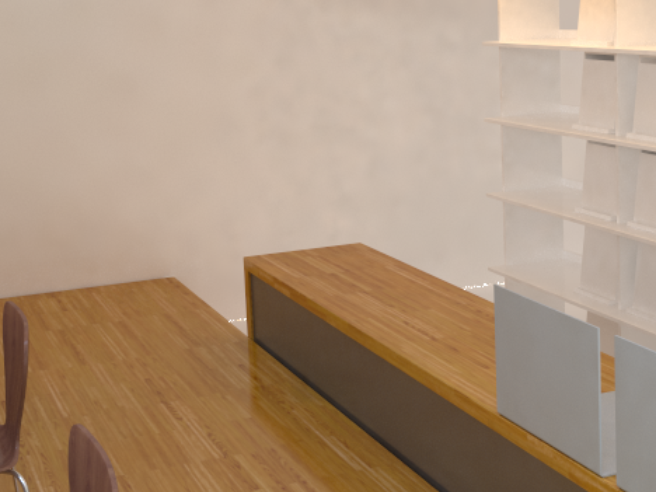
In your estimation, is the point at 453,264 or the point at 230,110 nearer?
the point at 230,110

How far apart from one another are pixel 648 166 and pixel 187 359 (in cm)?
190

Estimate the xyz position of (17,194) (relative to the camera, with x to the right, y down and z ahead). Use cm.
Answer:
(-149, -25, 597)

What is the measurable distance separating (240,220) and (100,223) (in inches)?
28.5

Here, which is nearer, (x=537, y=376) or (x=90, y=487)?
(x=90, y=487)

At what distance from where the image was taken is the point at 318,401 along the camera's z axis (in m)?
4.34

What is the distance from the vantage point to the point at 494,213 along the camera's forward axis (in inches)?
273

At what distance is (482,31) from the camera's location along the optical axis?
22.0ft

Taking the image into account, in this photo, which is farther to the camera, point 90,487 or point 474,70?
point 474,70

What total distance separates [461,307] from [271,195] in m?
2.42

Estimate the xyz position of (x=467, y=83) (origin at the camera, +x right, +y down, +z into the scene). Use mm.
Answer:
(761, -887, 6735)

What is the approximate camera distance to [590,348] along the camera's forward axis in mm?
2704

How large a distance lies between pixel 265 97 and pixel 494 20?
4.50ft

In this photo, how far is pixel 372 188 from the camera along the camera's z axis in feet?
21.8

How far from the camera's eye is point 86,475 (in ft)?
6.88

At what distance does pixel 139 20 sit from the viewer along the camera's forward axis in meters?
6.03

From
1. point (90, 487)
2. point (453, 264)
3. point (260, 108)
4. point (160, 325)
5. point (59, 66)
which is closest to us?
point (90, 487)

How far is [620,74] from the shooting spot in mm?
4524

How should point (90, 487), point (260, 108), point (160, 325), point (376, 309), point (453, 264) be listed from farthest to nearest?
point (453, 264) → point (260, 108) → point (160, 325) → point (376, 309) → point (90, 487)

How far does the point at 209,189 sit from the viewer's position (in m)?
6.32

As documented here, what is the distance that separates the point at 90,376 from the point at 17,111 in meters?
1.72

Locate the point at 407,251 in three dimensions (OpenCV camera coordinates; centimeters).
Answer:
(43, 3, 678)

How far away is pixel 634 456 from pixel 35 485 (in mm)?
1882
